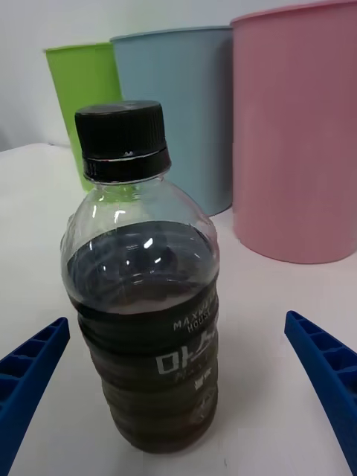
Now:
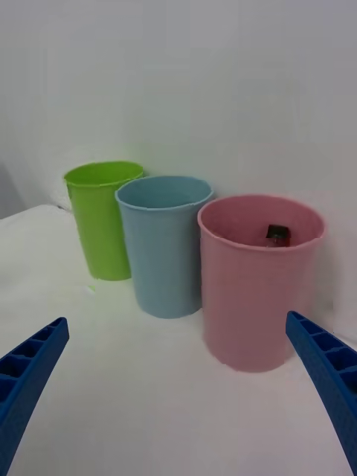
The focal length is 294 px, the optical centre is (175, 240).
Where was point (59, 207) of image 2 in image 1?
[50, 145]
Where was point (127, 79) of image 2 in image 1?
out of view
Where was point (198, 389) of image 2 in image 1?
[236, 286]
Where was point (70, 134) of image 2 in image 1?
[54, 37]
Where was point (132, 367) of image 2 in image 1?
hidden
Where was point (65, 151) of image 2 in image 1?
hidden
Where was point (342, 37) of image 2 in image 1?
out of view
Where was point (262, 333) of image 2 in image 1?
[332, 192]
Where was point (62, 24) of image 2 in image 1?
out of view
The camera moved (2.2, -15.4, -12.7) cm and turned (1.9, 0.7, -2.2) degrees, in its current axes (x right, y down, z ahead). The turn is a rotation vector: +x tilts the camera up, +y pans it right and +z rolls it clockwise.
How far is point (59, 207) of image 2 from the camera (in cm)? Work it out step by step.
Match in image 1: (50, 145)
Lens distortion: small
Without the rotation = (50, 145) rotated by (-1.9, -0.7, 2.2) degrees = (51, 150)
Disparity in y = 150 − 207 = -57 px
Pixels from centre = 150 − 240 = -90 px
Depth = (focal length × move down − pixels from centre × move ahead) / disparity = (294 × (-15.4) − (-90) × (-12.7)) / (-57) = (-4527.6 − 1143) / (-57) = -5670.6 / (-57) = 99.5 cm
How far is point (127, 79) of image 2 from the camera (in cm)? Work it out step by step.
Match in image 1: out of view, so can't triangulate
Depth ≈ 56.4 cm
